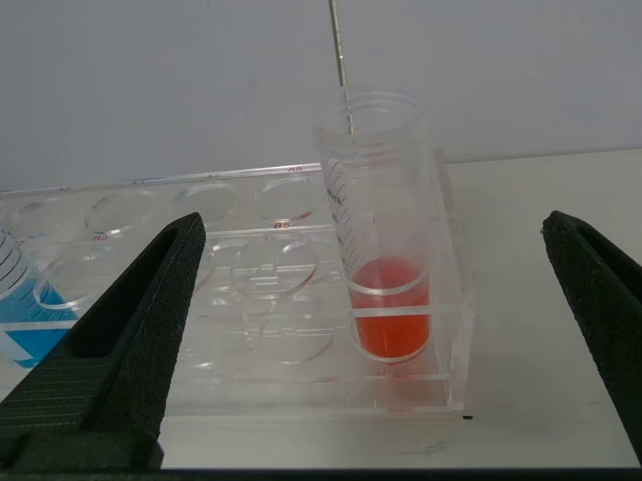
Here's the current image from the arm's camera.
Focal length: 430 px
The point at (x=192, y=90) is at a depth of 29 centimetres.
In this image, the depth of the point at (x=370, y=389) is roughly 19 centimetres.
The point at (x=455, y=428) is at a depth of 18 centimetres.
Looking through the camera, the point at (x=502, y=271) is about 23 centimetres away.
The point at (x=312, y=436) sits 18 centimetres from the camera.
